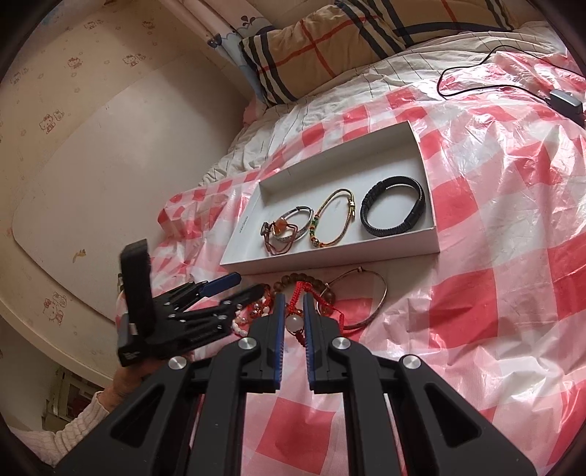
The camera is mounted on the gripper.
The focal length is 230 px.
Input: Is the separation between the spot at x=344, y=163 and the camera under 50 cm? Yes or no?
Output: Yes.
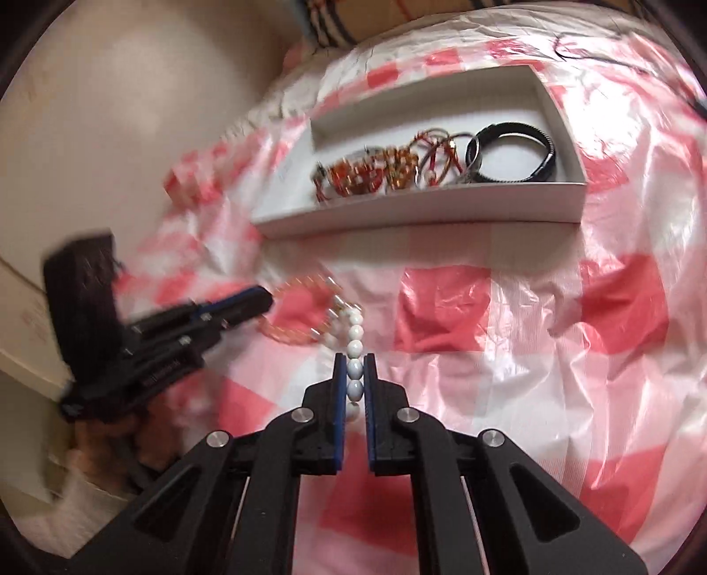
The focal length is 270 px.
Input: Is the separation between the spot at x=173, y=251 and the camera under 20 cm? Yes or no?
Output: No.
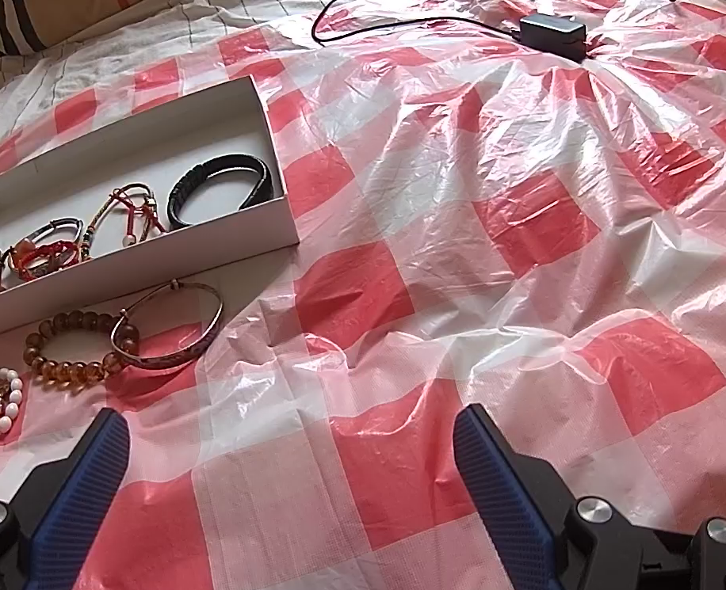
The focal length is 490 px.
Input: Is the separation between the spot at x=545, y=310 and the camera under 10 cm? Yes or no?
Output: No.
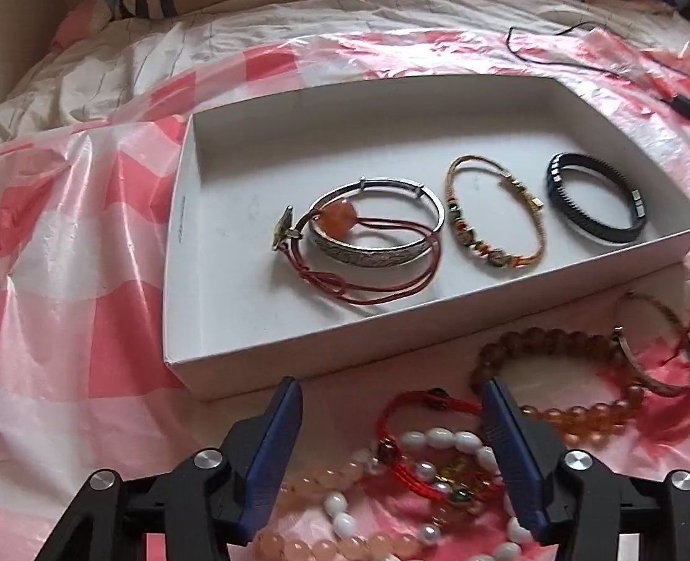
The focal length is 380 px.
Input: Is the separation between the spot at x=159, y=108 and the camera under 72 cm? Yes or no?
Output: Yes.
